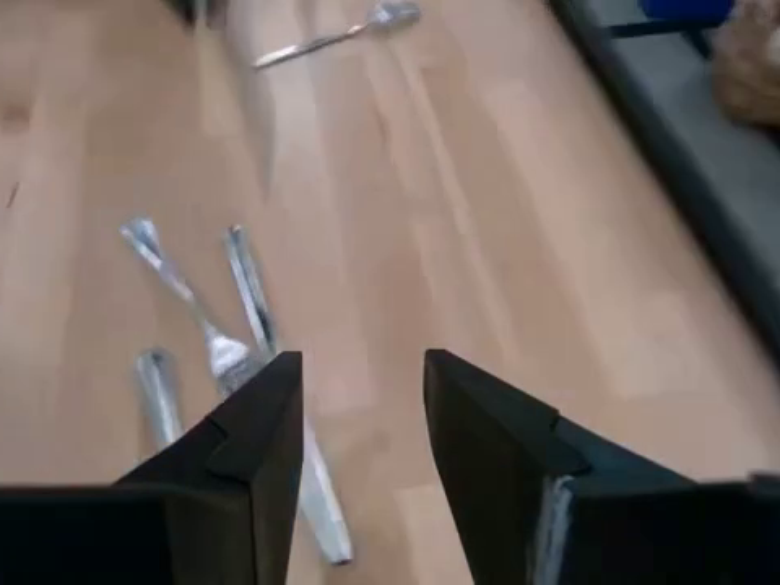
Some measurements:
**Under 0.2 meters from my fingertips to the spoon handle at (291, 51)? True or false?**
false

